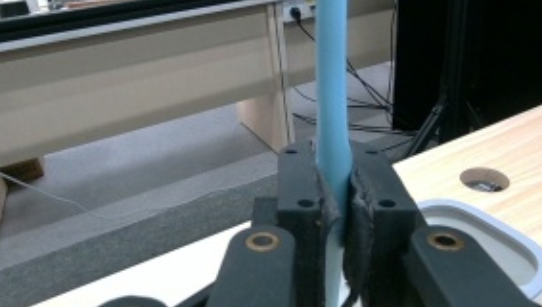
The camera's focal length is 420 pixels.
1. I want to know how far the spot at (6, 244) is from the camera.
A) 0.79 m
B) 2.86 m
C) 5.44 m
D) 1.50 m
D) 1.50 m
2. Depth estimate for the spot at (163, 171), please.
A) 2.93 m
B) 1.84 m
B) 1.84 m
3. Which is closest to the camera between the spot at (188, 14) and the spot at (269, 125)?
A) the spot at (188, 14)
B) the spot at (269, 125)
A) the spot at (188, 14)
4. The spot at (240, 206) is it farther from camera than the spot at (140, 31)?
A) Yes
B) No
A) Yes
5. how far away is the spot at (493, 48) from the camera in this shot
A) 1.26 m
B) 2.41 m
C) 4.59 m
A) 1.26 m
